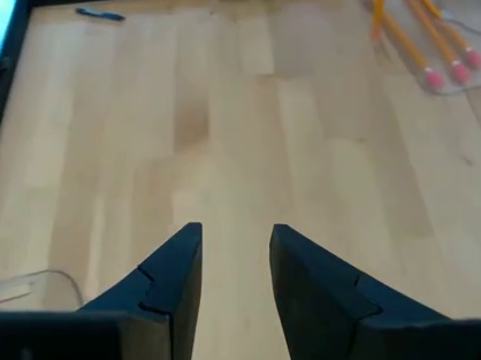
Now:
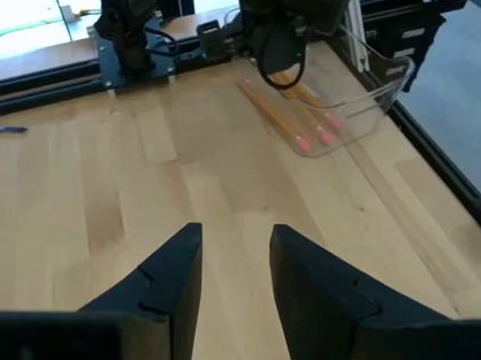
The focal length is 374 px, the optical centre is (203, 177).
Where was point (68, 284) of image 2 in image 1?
[150, 175]
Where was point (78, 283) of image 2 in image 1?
[160, 176]
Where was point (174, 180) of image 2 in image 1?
[268, 94]
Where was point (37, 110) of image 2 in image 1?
[136, 0]
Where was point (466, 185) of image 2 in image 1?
out of view
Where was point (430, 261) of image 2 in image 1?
out of view
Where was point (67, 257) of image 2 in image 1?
[151, 149]
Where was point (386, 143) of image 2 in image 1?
out of view
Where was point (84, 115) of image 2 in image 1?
[183, 12]
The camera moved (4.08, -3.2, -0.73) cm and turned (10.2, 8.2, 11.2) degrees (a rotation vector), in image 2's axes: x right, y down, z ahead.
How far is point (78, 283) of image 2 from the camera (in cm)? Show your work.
In image 1: (160, 176)
Lens distortion: small
Corrected for the turn = (160, 176) rotated by (-10.2, -8.2, -11.2) degrees = (111, 258)
Disparity in x = 111 - 78 = 33 px
Pixels from centre = 111 - 203 = -92 px
Depth = (focal length * move right - pixels from centre * move ahead) / disparity = (374 * 4.08 - (-92) * (-0.73)) / 33 = (1525.92 - 67.16) / 33 = 1458.76 / 33 = 44.2 cm
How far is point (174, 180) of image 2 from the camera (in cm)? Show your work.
In image 1: (268, 94)
Lens distortion: small
Corrected for the turn = (268, 94) rotated by (-10.2, -8.2, -11.2) degrees = (203, 157)
Disparity in x = 203 - 174 = 29 px
Pixels from centre = 203 - 203 = 0 px
Depth = (focal length * move right - pixels from centre * move ahead) / disparity = (374 * 4.08 - 0 * (-0.73)) / 29 = (1525.92 - 0) / 29 = 1525.92 / 29 = 52.6 cm
